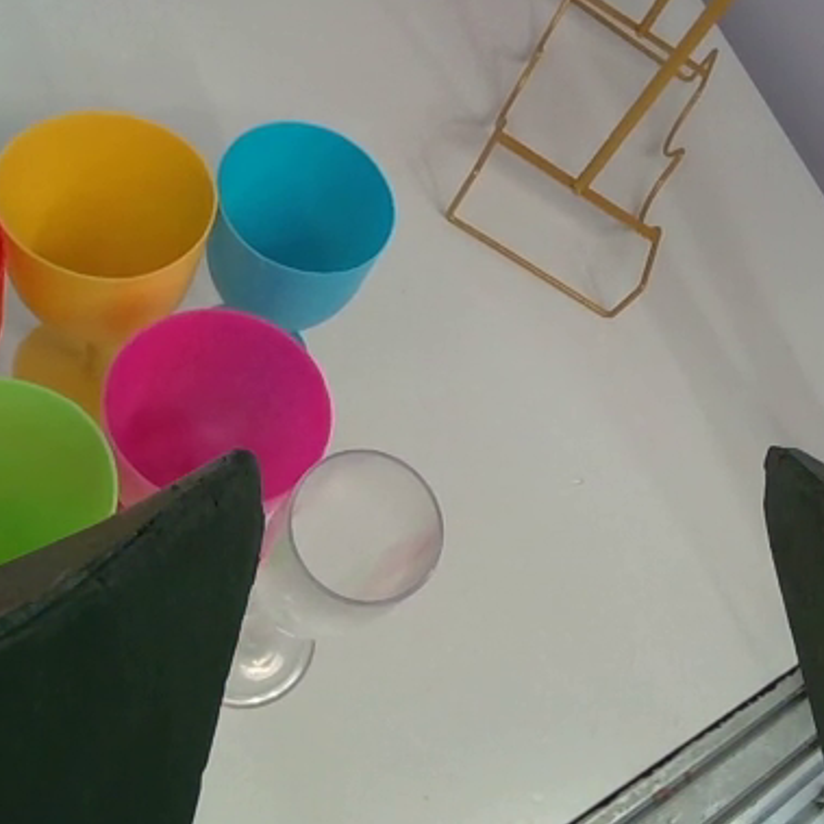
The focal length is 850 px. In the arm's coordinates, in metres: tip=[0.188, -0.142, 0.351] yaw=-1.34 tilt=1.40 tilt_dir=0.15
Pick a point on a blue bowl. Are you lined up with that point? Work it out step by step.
Blue bowl: pixel (307, 209)
Where the gripper would land, going straight down: (215, 707)
Error right in the picture ≈ -0.009 m, ignoring height (the point only appears right of the landing spot because of the viewpoint)
Error up in the picture ≈ 0.222 m
Picture right, in the arm's axes = (cos(yaw), sin(yaw)) = (cos(-1.34), sin(-1.34)) = (0.229, -0.973)
Picture up, in the arm's axes = (-sin(yaw), cos(yaw)) = (0.973, 0.229)
Move = error right × picture right + error up × picture up = -0.009 × (0.229, -0.973) + 0.222 × (0.973, 0.229) = (0.214, 0.060) m
New position = tip + move = (0.188, -0.142) + (0.214, 0.060) = (0.402, -0.082) m
Length of the move = √(0.214² + 0.060²) = 0.222 m
Lined up (within 0.02 m)? 0.222 ≥ 0.02, so no
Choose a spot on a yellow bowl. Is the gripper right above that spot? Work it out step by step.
Yellow bowl: pixel (105, 198)
Where the gripper would land, going straight down: (215, 707)
Error right in the picture ≈ -0.100 m
Error up in the picture ≈ 0.197 m
Picture right, in the arm's axes = (cos(yaw), sin(yaw)) = (cos(-1.34), sin(-1.34)) = (0.229, -0.973)
Picture up, in the arm's axes = (-sin(yaw), cos(yaw)) = (0.973, 0.229)
Move = error right × picture right + error up × picture up = -0.100 × (0.229, -0.973) + 0.197 × (0.973, 0.229) = (0.169, 0.142) m
New position = tip + move = (0.188, -0.142) + (0.169, 0.142) = (0.357, 0.000) m
Length of the move = √(0.169² + 0.142²) = 0.221 m
Lined up (within 0.02 m)? 0.221 ≥ 0.02, so no
